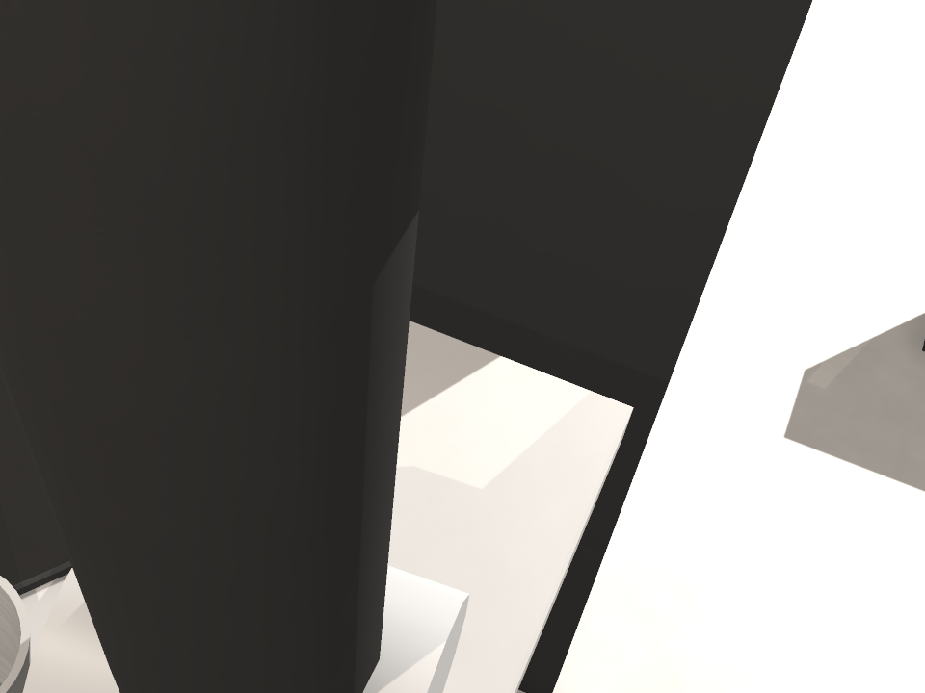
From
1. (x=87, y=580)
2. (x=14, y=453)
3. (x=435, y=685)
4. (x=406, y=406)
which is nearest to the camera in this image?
(x=87, y=580)

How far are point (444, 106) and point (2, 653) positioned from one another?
0.470 m

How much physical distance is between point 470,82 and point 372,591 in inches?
21.88

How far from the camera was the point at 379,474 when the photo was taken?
0.971 ft

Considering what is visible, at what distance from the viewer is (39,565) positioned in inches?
24.58

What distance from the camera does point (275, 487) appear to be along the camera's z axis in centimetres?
25.7

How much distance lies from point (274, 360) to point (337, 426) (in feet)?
0.119

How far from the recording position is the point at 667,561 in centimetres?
145.8

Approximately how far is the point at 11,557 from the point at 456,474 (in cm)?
21.5

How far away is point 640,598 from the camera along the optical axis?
142.5cm

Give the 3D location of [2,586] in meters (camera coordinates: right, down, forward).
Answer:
(-0.165, 0.086, 0.497)

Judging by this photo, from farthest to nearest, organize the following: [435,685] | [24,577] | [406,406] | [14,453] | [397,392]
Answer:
[406,406] → [14,453] → [24,577] → [435,685] → [397,392]

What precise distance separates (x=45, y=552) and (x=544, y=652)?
72.2 cm

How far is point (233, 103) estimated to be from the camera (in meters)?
0.171

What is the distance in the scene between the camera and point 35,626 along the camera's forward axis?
0.614 metres

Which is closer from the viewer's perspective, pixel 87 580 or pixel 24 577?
pixel 87 580

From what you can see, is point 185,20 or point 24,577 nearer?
point 185,20

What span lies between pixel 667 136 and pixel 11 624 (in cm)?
48.7

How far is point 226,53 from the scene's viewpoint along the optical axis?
164 millimetres

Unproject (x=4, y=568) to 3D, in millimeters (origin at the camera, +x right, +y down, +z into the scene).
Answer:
(-205, 99, 621)

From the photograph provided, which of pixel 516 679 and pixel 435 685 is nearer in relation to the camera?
pixel 435 685

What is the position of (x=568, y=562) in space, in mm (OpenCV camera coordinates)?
(51, 105, 673)

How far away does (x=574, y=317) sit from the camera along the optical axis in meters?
0.963
